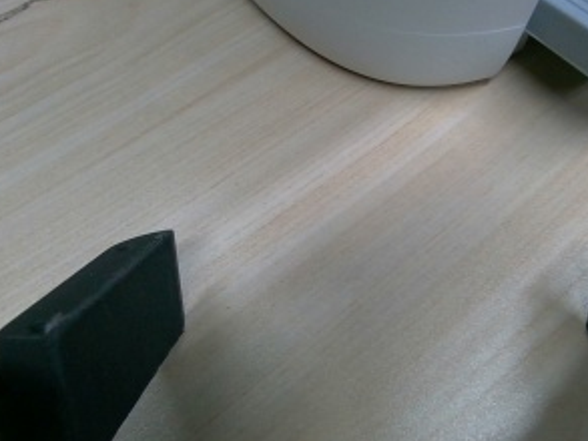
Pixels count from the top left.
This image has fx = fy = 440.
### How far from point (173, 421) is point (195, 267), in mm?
34

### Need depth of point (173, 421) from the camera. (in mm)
92

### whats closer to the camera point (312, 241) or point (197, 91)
point (312, 241)

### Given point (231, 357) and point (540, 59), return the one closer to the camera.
point (231, 357)

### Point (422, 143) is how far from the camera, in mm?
117

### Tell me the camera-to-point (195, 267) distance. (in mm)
107

